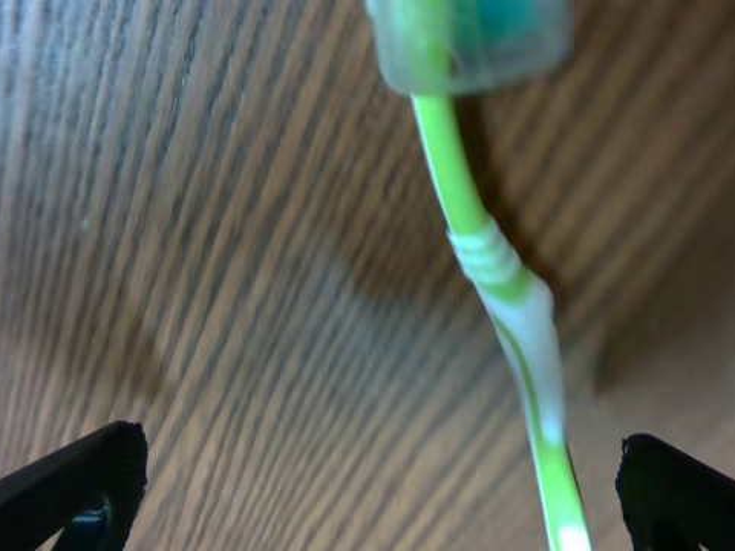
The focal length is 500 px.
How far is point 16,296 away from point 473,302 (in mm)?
87

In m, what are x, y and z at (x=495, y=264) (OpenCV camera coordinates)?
(0.023, -0.002, 0.088)

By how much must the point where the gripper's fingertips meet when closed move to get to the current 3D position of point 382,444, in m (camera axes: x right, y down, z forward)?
(0.002, 0.005, 0.020)

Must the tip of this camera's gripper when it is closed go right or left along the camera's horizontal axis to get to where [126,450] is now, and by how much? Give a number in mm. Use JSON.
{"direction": "left", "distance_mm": 45}

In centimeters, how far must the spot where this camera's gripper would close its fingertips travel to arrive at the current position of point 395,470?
2.8

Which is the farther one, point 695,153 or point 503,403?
point 503,403

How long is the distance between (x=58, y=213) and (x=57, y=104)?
0.019 metres

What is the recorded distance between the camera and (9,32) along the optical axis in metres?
0.073

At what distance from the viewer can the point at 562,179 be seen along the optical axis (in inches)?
3.29

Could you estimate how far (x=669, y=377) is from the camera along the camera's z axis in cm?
10.6

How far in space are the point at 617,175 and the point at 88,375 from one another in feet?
0.360

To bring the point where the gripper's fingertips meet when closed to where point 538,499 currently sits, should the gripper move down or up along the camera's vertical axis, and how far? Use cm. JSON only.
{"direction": "down", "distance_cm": 2.4}

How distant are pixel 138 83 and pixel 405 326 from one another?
62 millimetres

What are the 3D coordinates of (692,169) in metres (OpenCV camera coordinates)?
(0.056, -0.018, 0.083)

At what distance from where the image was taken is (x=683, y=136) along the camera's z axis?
8.0cm

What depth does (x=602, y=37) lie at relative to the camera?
0.073 m

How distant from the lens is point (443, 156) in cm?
7.9

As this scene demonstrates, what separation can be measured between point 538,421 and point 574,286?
34mm

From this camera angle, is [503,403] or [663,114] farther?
[503,403]

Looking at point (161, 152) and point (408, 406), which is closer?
point (161, 152)

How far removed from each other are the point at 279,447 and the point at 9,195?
0.240 ft

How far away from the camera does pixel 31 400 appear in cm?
10.7

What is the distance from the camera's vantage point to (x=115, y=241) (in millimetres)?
89

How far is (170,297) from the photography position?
0.311 feet

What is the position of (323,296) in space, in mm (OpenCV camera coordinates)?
(-8, 4, 95)
